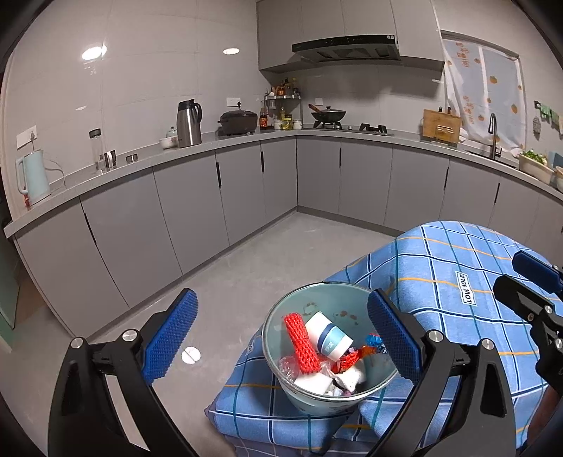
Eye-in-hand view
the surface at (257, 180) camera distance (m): 1.51
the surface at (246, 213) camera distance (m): 1.52
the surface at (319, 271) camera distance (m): 1.33
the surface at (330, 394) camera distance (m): 0.31
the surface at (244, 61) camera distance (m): 1.64
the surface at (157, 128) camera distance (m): 1.29
